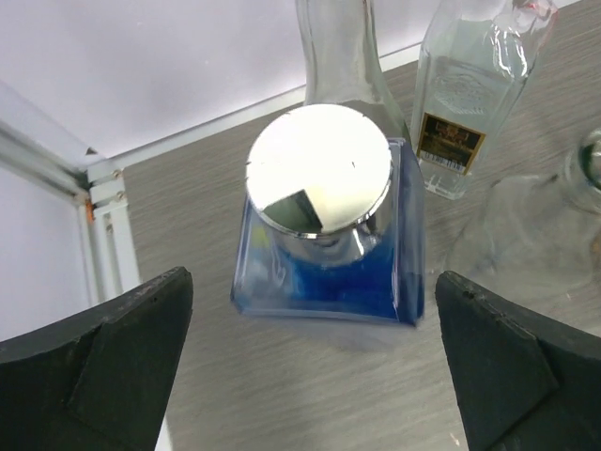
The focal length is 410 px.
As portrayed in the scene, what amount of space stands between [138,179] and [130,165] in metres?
0.02

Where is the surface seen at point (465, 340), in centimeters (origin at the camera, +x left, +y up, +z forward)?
(-4.8, -3.3, 11.5)

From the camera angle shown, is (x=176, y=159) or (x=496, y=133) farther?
(x=176, y=159)

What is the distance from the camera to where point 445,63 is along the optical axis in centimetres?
23.4

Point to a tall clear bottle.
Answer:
(339,47)

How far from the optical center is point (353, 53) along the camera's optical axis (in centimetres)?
16.9

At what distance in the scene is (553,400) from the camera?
7.1 centimetres

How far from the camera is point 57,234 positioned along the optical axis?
1.440 ft

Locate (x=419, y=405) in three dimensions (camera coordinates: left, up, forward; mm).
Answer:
(-104, -157, 348)

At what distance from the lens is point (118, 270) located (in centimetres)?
44.2

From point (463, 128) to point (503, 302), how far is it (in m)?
0.20

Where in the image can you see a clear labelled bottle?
(466, 103)

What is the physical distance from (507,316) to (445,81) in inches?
7.53

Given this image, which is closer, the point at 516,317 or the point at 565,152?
the point at 516,317

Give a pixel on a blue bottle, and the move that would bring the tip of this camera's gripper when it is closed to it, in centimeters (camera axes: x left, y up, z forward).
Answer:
[333, 282], offset (-0.8, -0.2, -0.2)

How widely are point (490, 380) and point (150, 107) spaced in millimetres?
436

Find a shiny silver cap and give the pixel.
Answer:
(320, 169)

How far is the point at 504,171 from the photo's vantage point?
0.40 metres

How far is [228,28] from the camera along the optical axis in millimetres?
380

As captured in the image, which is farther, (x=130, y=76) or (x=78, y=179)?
(x=78, y=179)

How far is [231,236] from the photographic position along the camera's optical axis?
42.7cm
